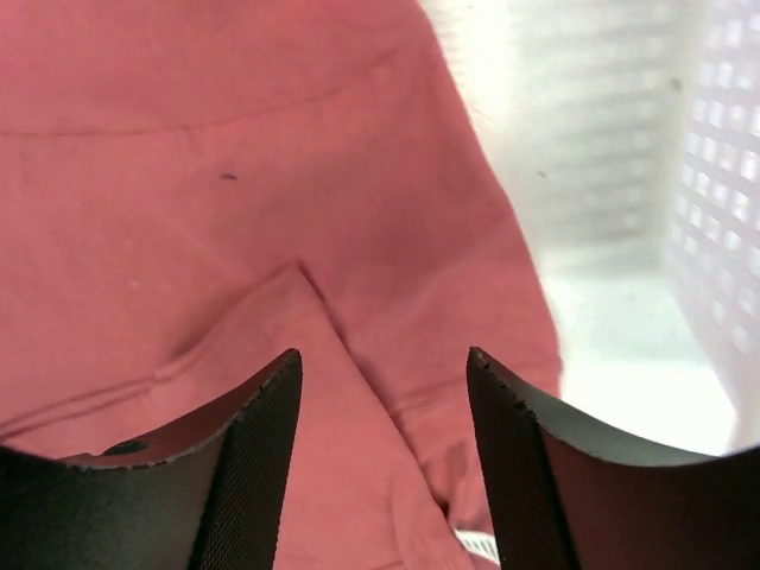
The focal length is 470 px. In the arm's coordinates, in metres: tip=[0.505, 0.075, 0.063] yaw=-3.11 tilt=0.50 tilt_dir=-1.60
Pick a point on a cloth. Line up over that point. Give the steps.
Cloth: at (244, 181)
Spot straight below the gripper: (383, 294)
Offset right in the picture ≈ -0.051 m
Offset up in the picture ≈ 0.047 m
Picture right, in the arm's axes = (cos(yaw), sin(yaw)) = (cos(-3.11), sin(-3.11)) = (-1.000, -0.032)
Picture up, in the arm's axes = (-sin(yaw), cos(yaw)) = (0.032, -1.000)
Move = offset right × picture right + offset up × picture up = -0.051 × (-1.000, -0.032) + 0.047 × (0.032, -1.000) = (0.053, -0.045) m
Goal = tip + move = (0.505, 0.075) + (0.053, -0.045) = (0.558, 0.030) m
Distance to move = √(0.053² + (-0.045)²) = 0.070 m
Lined up before the move (within 0.02 m)? 0.070 ≥ 0.02, so no
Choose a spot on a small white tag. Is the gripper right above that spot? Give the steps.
Small white tag: at (479, 543)
Spot straight below the gripper: (383, 294)
Offset right in the picture ≈ 0.045 m
Offset up in the picture ≈ -0.124 m
Picture right, in the arm's axes = (cos(yaw), sin(yaw)) = (cos(-3.11), sin(-3.11)) = (-1.000, -0.032)
Picture up, in the arm's axes = (-sin(yaw), cos(yaw)) = (0.032, -1.000)
Move = offset right × picture right + offset up × picture up = 0.045 × (-1.000, -0.032) + (-0.124) × (0.032, -1.000) = (-0.049, 0.123) m
Goal = tip + move = (0.505, 0.075) + (-0.049, 0.123) = (0.456, 0.198) m
Distance to move = √((-0.049)² + 0.123²) = 0.132 m
Lined up (within 0.02 m)? 0.132 ≥ 0.02, so no
